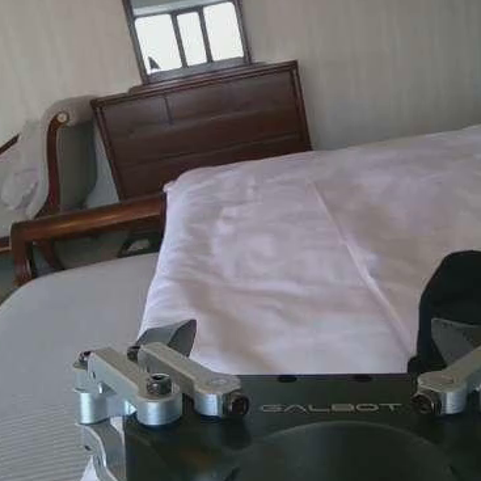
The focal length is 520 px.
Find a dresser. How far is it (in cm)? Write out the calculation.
Location: (241, 113)
Endpoints: (106, 152), (302, 97)
Size in the image = sqrt((302 - 106)^2 + (152 - 97)^2) = 204 px
Real size ≈ 113.1 cm
Distance from the camera = focal length * real size / size in the image = 520 * 113.1 / 204 = 288.3 cm
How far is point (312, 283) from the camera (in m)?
0.657
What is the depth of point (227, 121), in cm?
288.2
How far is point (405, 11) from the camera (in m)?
3.311
